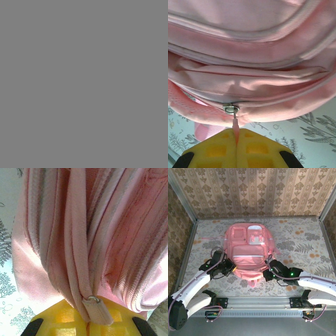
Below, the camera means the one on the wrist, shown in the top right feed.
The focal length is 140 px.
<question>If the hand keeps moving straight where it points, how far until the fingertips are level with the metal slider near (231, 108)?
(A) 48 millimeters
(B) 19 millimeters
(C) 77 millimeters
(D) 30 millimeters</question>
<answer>D</answer>
